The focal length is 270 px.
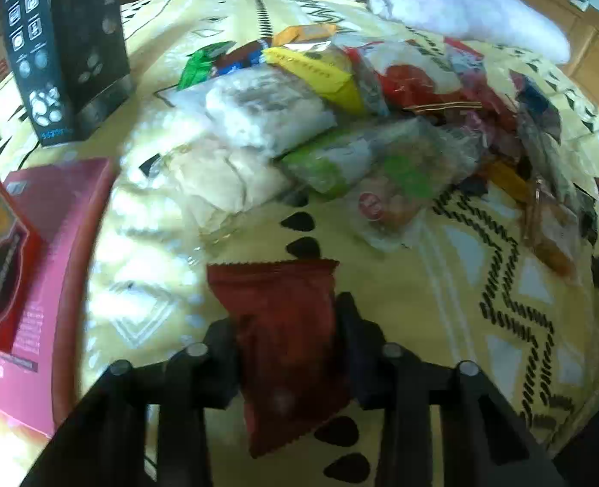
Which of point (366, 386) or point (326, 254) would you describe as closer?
point (366, 386)

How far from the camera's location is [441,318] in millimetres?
117

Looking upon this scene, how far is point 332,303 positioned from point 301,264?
20 millimetres

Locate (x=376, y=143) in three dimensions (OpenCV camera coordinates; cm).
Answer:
(4.5, -5.7, 13.9)

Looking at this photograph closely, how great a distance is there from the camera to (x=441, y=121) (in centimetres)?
15.6

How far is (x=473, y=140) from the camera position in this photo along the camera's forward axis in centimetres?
15.4

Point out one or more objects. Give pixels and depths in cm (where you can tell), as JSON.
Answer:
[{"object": "dark red snack packet", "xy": [282, 329], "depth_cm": 9.0}, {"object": "pink box", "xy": [50, 273]}, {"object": "yellow patterned blanket", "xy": [446, 329], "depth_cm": 11.4}, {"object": "tall black carton", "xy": [67, 50]}]

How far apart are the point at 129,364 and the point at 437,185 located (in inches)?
6.46

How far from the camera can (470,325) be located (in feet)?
0.38

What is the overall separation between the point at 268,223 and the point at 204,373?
8.5 centimetres

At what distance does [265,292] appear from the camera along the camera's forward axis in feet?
0.32

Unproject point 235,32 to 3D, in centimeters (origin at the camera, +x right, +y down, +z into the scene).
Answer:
(-8.9, -30.1, 28.0)

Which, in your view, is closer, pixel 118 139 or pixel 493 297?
pixel 493 297

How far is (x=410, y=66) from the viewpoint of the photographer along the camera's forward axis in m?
0.15

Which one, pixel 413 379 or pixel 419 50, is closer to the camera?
pixel 413 379

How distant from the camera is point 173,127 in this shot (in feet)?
0.53

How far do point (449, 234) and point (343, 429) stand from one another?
4.83 inches

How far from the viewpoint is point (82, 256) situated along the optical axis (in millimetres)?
109
